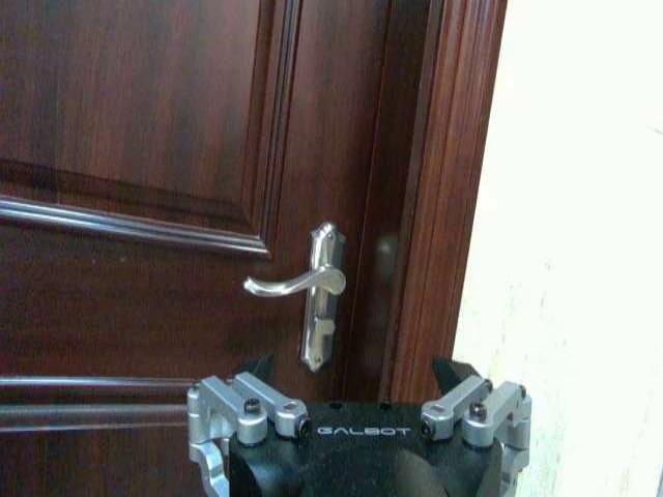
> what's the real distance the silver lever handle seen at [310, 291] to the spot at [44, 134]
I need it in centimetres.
Approximately 29.6 cm.
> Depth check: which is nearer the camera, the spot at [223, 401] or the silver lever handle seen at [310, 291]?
The spot at [223, 401].
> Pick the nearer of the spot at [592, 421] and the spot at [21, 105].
The spot at [21, 105].
